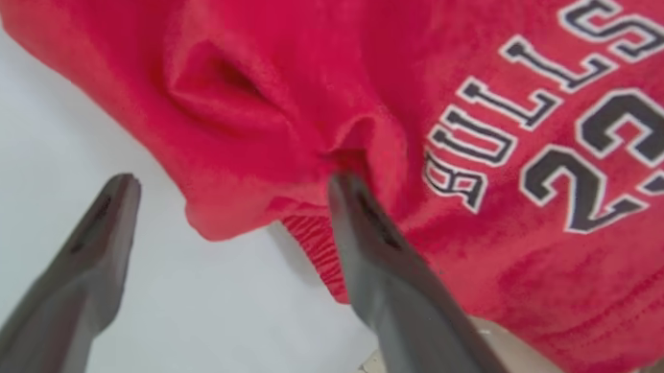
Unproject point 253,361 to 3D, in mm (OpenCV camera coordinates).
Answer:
(-29, 66, 180)

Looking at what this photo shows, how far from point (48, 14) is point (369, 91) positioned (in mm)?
75

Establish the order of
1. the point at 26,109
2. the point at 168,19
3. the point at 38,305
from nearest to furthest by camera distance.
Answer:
the point at 38,305 → the point at 168,19 → the point at 26,109

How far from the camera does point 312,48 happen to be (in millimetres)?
107

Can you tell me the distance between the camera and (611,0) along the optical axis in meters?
0.10

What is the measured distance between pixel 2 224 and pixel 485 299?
0.513 ft

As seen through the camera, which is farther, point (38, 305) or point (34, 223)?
point (34, 223)

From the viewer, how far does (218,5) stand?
0.296 ft

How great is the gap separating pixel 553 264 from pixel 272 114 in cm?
9.1

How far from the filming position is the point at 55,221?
14.6 centimetres

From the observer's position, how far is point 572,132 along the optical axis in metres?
0.12

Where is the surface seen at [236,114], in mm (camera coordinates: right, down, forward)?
(-21, -16, 104)

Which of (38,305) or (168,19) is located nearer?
(38,305)

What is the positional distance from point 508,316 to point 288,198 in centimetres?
8.2

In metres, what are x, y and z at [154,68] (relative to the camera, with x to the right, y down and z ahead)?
(-0.038, -0.026, 0.096)

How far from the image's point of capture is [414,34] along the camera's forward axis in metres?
0.11

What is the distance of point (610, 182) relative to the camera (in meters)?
0.13

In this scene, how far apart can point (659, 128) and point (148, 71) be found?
115mm

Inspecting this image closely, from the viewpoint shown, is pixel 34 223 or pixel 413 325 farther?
pixel 34 223

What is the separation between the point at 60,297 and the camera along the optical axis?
0.222ft

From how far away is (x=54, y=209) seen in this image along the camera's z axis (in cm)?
14.5

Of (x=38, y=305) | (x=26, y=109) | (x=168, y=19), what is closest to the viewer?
(x=38, y=305)
